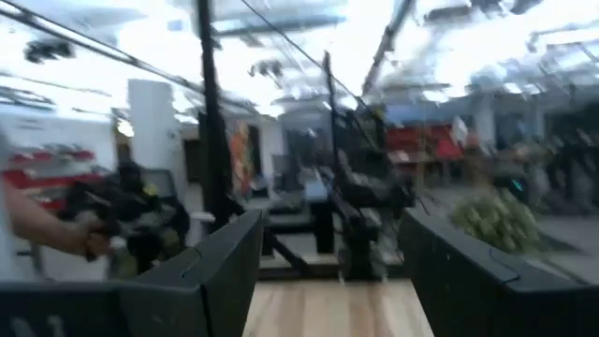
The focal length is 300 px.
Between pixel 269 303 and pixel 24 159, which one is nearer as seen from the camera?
pixel 269 303

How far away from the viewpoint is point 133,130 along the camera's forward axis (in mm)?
3276

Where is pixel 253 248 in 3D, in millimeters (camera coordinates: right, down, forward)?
(-16, 25, 99)

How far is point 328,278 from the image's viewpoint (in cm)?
80.2

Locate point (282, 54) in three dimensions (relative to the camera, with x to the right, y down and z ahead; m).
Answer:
(-0.269, -1.517, 3.961)

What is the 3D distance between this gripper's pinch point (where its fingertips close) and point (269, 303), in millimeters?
655

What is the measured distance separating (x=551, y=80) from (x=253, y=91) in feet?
12.593

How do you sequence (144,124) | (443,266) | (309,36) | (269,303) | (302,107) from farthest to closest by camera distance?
(302,107) → (309,36) → (144,124) → (269,303) → (443,266)

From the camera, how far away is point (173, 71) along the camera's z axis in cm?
400.1

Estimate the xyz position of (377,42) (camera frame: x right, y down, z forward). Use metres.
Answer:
(0.943, -1.615, 3.807)

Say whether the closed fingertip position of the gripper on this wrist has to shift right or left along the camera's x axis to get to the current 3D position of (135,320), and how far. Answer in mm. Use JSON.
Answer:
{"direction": "left", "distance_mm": 34}

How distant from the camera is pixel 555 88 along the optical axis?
374.1 centimetres

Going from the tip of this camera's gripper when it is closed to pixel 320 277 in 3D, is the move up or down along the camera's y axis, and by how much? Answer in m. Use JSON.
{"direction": "down", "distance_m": 0.267}

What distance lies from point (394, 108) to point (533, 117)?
169.8cm

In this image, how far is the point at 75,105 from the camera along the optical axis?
398.2cm

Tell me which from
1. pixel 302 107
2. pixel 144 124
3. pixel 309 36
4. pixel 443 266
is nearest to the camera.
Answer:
pixel 443 266

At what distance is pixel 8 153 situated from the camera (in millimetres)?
3260

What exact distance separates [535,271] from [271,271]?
32.01 inches

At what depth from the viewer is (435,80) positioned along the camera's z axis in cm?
406.6

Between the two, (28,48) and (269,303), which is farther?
(28,48)

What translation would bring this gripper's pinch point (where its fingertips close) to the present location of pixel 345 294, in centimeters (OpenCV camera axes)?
(9.0, 27.1, 60.0)

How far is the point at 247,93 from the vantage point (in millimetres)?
4248

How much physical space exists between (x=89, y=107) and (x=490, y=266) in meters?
5.062

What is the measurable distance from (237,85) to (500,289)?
439.0 cm

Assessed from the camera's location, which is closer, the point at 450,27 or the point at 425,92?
the point at 450,27

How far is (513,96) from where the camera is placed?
3.882 metres

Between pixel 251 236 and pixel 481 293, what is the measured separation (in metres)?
0.063
